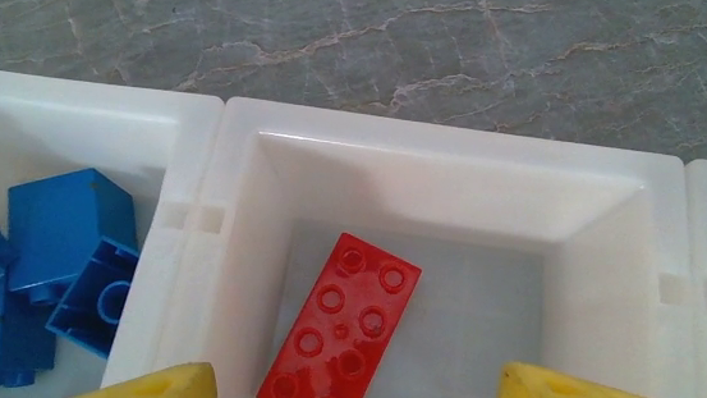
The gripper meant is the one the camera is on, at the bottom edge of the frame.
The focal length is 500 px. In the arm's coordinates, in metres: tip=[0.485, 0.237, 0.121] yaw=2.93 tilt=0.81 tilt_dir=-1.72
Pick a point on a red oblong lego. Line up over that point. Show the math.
Red oblong lego: at (340, 335)
Going straight down, the gripper lands at: (371, 387)
Gap right in the image ≈ -0.011 m
Gap up in the image ≈ 0.016 m
Image right, in the arm's axes = (cos(yaw), sin(yaw)) = (cos(2.93), sin(2.93)) = (-0.978, 0.210)
Image up, in the arm's axes = (-sin(yaw), cos(yaw)) = (-0.210, -0.978)
Move = gap right × image right + gap up × image up = -0.011 × (-0.978, 0.210) + 0.016 × (-0.210, -0.978) = (0.007, -0.018) m
Goal = tip + move = (0.485, 0.237) + (0.007, -0.018) = (0.492, 0.219) m
Distance to move = √(0.007² + (-0.018)²) = 0.019 m
Lined up already (within 0.02 m)? 0.019 < 0.02, so yes
